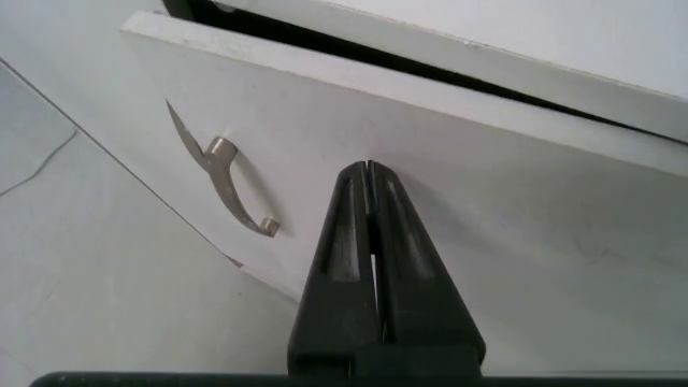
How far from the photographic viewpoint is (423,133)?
11.2cm

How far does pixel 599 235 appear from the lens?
0.118 m

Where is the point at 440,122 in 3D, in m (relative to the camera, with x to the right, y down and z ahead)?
(0.031, -0.021, 0.108)

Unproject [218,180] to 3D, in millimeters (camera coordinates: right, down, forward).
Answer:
(-64, -6, 185)

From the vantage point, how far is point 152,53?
0.439 ft

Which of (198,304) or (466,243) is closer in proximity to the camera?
(466,243)

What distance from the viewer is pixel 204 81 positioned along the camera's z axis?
13.6 centimetres

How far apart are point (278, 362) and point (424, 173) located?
877 mm

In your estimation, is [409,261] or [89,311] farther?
[89,311]

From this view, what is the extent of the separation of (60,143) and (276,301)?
952 millimetres

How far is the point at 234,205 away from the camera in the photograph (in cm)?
20.7

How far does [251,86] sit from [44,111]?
1.560 m

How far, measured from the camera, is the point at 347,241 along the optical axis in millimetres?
95

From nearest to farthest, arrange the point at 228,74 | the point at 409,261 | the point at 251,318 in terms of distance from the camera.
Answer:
the point at 409,261 < the point at 228,74 < the point at 251,318

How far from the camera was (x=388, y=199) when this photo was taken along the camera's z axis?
11.2cm

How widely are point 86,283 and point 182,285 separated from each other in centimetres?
28.6

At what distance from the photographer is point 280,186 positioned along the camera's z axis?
0.193 meters

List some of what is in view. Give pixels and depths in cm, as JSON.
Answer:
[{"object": "handle", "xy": [229, 185], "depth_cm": 18.8}]
